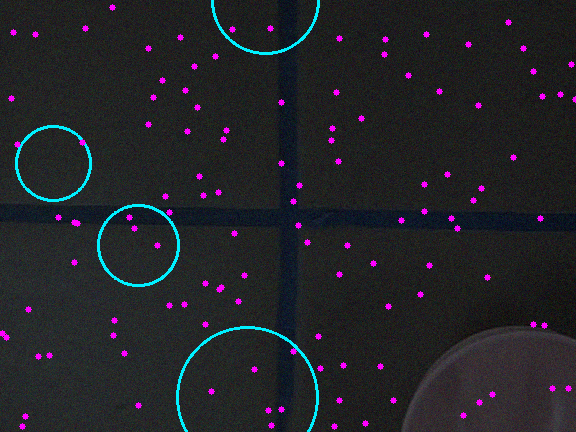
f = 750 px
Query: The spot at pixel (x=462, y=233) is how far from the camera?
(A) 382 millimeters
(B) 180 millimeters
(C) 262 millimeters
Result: A
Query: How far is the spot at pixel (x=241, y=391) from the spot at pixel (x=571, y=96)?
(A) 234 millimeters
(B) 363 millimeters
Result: A
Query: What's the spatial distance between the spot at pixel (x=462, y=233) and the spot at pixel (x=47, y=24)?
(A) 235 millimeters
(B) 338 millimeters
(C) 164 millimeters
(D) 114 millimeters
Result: A
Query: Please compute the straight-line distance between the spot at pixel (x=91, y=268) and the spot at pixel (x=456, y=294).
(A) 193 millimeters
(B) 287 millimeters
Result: A
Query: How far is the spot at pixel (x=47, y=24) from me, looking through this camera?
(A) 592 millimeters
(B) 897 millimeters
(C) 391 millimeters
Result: C
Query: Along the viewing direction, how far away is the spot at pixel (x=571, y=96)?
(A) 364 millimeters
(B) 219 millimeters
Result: A
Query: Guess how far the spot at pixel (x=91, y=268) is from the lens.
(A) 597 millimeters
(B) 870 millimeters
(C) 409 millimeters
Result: C
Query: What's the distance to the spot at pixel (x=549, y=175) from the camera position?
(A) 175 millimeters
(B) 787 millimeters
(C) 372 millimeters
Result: C
